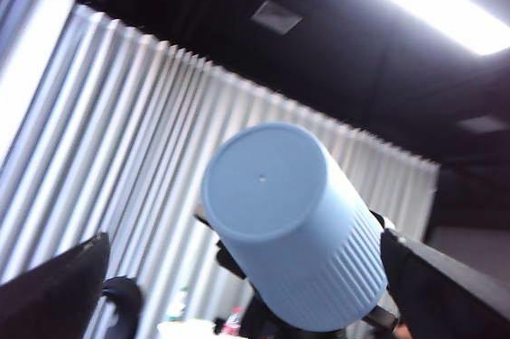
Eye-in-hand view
the pale blue ribbed plastic cup major axis length (metres)	0.120
the pale blue ribbed plastic cup physical width (metres)	0.073
